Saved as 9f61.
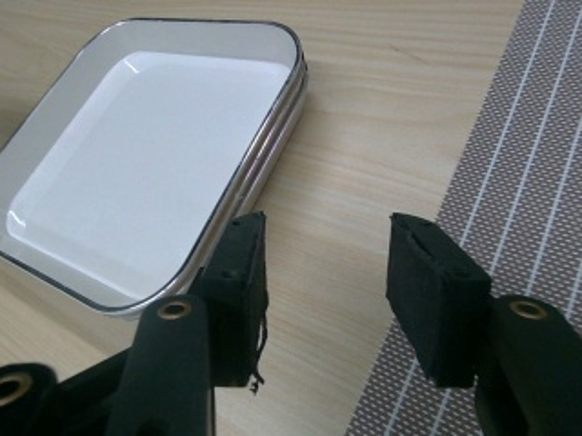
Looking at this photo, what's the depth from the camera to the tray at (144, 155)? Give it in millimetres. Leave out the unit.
219

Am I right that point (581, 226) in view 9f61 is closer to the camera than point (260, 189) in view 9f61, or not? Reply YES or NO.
YES

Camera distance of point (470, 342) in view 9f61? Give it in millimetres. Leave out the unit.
67

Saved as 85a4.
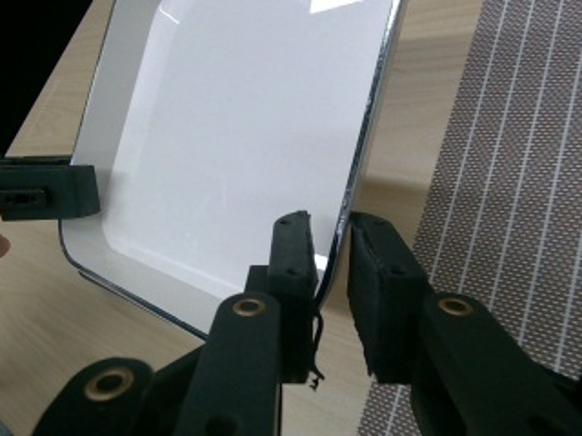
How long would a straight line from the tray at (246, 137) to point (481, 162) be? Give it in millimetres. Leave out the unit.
110

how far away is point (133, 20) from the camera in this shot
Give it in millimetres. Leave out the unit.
195

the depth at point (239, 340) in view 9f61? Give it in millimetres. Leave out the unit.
76

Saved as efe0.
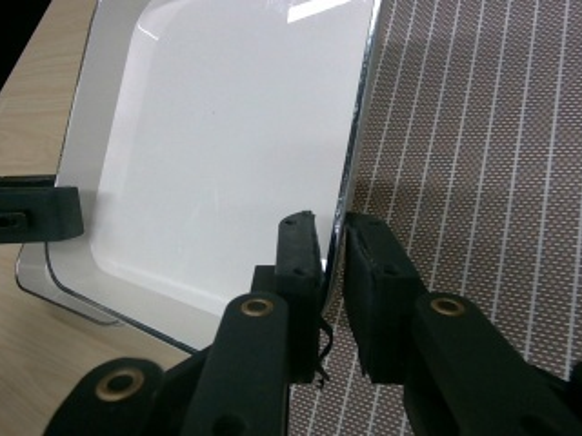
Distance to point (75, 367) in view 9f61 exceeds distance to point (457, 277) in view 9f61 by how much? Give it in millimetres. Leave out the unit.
111

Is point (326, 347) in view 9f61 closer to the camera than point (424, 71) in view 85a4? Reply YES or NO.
YES

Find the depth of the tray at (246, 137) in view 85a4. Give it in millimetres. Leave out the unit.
161

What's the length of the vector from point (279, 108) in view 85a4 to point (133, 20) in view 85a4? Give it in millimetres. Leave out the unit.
103

